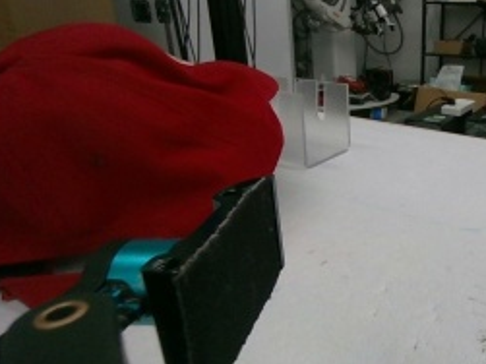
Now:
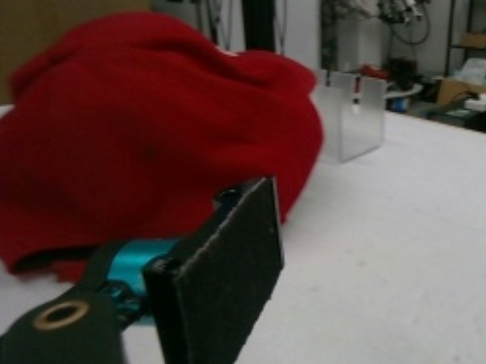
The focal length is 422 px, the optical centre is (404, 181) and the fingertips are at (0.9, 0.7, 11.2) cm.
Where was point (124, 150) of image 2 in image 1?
[70, 159]
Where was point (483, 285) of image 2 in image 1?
[444, 276]
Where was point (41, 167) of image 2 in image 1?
out of view
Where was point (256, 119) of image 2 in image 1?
[210, 124]
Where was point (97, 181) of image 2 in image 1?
[42, 191]
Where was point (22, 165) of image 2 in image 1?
out of view
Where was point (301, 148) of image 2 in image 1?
[259, 152]
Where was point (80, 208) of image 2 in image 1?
[26, 220]
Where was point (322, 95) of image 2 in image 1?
[285, 101]
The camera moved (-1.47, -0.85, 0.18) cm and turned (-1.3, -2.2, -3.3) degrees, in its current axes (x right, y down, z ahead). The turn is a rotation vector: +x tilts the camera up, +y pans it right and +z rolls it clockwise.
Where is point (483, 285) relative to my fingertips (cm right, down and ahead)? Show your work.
Match in image 1: (444, 276)
Lens distortion: small
Without the rotation = (444, 276) rotated by (1.3, 2.2, 3.3) degrees = (455, 269)
Shift in x = 455 − 483 = -28 px
Pixels from centre = 455 − 404 = 51 px
Depth = (focal length × move right − pixels from centre × move ahead) / shift = (422 × (-1.47) − 51 × 0.18) / (-28) = (-620.34 − 9.18) / (-28) = -629.52 / (-28) = 22.5 cm
Right of the camera = (x − centre x) × depth / focal length = (483 − 404) × 22.5 / 422 = 4.2 cm
Down from the camera = (y − centre y) × depth / focal length = (285 − 181) × 22.5 / 422 = 5.5 cm
Offset = (right, down, depth) − fingertips = (4.2, 5.5, 22.5) − (0.9, 0.7, 11.2) = (3.3, 4.8, 11.3) cm
Between the fingers? no
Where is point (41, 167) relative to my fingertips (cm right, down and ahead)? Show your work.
Match in image 1: out of view, so can't triangulate
Estimated depth ≈ 19.5 cm
Right of the camera ≈ -17.0 cm
Down from the camera ≈ -0.6 cm
Offset = (right, down, depth) − fingertips = (-17.0, -0.6, 19.5) − (0.9, 0.7, 11.2) = (-17.9, -1.3, 8.3) cm
Between the fingers? no
